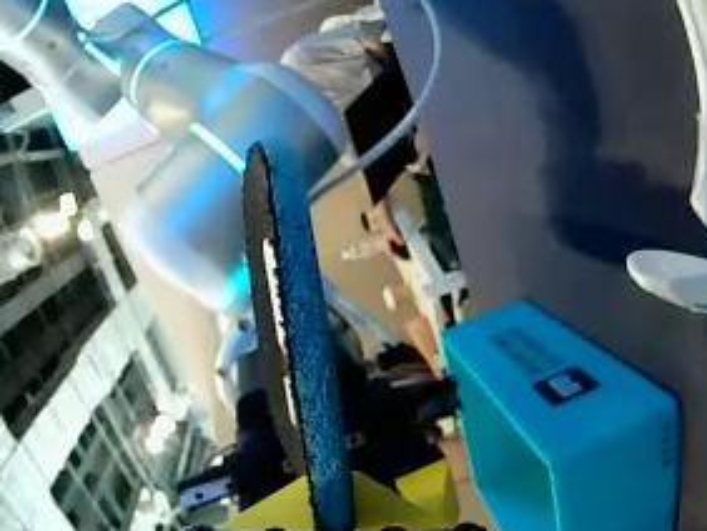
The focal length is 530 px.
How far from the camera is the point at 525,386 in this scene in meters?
0.528

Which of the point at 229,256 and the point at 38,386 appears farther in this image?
the point at 38,386

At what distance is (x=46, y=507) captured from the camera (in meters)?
3.668

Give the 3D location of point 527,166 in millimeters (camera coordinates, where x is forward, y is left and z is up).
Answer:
(594, -205, 117)

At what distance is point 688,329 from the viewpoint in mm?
370

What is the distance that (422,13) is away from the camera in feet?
2.403

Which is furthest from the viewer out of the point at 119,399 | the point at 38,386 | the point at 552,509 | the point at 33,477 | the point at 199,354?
the point at 119,399

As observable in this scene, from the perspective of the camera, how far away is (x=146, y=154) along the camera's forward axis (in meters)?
2.172

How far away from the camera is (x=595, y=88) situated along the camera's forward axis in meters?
0.401

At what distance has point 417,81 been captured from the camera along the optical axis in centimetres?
89.2

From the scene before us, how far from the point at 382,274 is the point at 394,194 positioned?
617 millimetres

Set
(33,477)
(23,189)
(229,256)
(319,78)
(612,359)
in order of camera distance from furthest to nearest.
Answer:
(23,189) > (33,477) > (319,78) > (612,359) > (229,256)

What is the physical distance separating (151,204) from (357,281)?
218.1cm

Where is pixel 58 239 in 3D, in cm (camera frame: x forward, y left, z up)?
(540.8, 336.4, 31.2)

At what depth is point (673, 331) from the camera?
1.294ft

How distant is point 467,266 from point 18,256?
474.4 centimetres

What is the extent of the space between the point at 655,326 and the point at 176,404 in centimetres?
673.8

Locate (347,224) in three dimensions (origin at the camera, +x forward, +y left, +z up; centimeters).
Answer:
(236.5, 2.8, 18.4)

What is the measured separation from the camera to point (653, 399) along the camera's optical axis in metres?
0.421

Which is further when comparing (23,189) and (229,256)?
(23,189)

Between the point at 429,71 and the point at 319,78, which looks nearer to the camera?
the point at 429,71

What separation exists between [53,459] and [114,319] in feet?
6.784

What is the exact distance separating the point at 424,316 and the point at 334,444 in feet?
6.852
